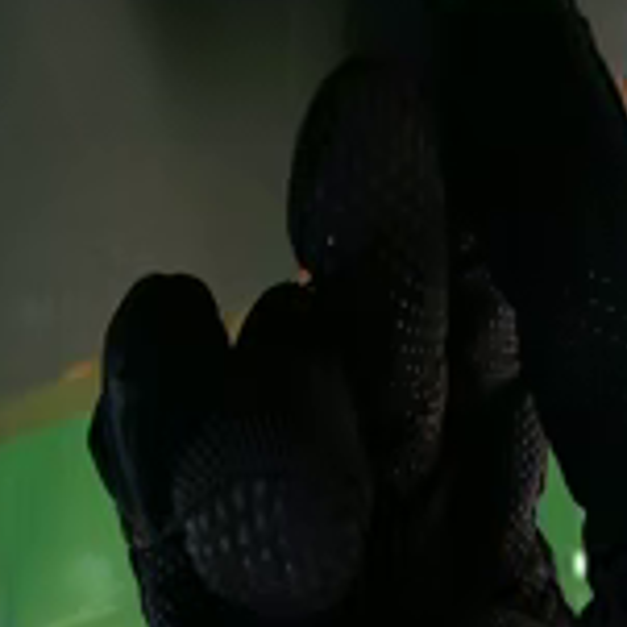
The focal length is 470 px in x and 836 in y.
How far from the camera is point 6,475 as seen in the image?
1.284m

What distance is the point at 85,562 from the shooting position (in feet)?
4.195

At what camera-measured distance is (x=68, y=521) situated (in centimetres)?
128.4

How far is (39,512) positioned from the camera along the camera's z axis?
4.202 feet

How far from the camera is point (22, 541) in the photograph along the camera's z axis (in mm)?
1272

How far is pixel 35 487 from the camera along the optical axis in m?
1.286
